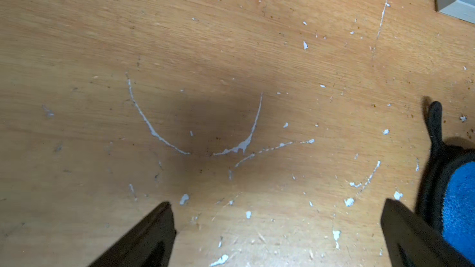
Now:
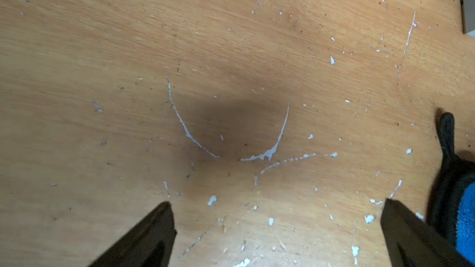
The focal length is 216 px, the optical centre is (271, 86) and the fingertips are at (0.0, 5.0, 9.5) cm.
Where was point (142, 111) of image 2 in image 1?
[100, 112]
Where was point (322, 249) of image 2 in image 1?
[302, 237]
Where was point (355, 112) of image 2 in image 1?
[330, 97]
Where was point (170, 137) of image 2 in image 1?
[134, 137]
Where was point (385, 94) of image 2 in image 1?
[360, 76]
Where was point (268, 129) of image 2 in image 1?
[240, 120]
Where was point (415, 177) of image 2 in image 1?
[393, 157]
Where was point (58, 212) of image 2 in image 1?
[9, 228]
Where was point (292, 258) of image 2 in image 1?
[272, 249]
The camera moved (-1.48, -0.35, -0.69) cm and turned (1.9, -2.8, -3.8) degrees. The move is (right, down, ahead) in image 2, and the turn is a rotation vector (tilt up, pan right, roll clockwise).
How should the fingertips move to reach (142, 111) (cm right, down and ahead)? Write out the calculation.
Same point in image 1: (100, 112)
Lens distortion: small
Without the rotation = (100, 112) rotated by (-1.9, 2.8, 3.8) degrees = (114, 108)
Parallax in x = 114 - 142 = -28 px
Pixels from centre = 114 - 271 = -157 px
Depth = (focal length * move right - pixels from centre * move ahead) / parallax = (216 * (-1.48) - (-157) * (-0.69)) / (-28) = (-319.68 - 108.33) / (-28) = -428.01 / (-28) = 15.3 cm
Right of the camera = (x - centre x) * depth / focal length = (142 - 271) * 15.3 / 216 = -9.1 cm
Down from the camera = (y - centre y) * depth / focal length = (111 - 86) * 15.3 / 216 = 1.8 cm
Offset = (right, down, depth) - fingertips = (-9.1, 1.8, 15.3) - (0.0, 5.0, 9.5) = (-9.1, -3.2, 5.8) cm
If I closed now, would that point be between the fingertips? no
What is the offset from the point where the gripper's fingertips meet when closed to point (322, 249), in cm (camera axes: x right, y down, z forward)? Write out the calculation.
Same point in image 1: (302, 237)
Lens distortion: small
Without the rotation = (302, 237) rotated by (-1.9, 2.8, 3.8) degrees = (303, 251)
Parallax in x = 303 - 322 = -19 px
Pixels from centre = 303 - 271 = 32 px
Depth = (focal length * move right - pixels from centre * move ahead) / parallax = (216 * (-1.48) - 32 * (-0.69)) / (-19) = (-319.68 - (-22.08)) / (-19) = -297.6 / (-19) = 15.7 cm
Right of the camera ≈ 3.7 cm
Down from the camera ≈ 11.1 cm
Offset = (right, down, depth) - fingertips = (3.7, 11.1, 15.7) - (0.0, 5.0, 9.5) = (3.7, 6.1, 6.2) cm
If I closed now, would that point be between the fingertips? no
